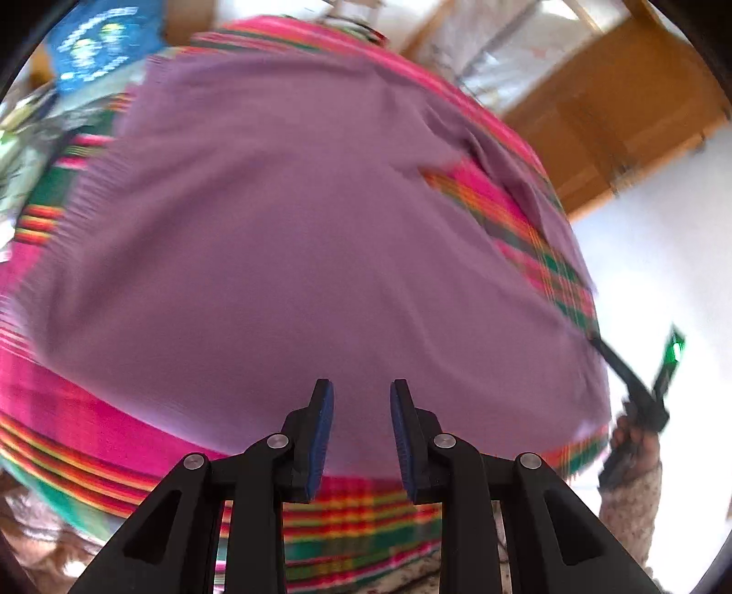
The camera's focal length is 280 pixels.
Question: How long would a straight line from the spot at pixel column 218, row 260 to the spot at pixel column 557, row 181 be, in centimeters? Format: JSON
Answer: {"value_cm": 154.7}

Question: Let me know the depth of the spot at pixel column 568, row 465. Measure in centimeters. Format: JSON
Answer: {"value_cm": 27.1}

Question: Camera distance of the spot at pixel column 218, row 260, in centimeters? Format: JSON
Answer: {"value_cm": 15.5}

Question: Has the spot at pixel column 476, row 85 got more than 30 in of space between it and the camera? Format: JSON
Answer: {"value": true}

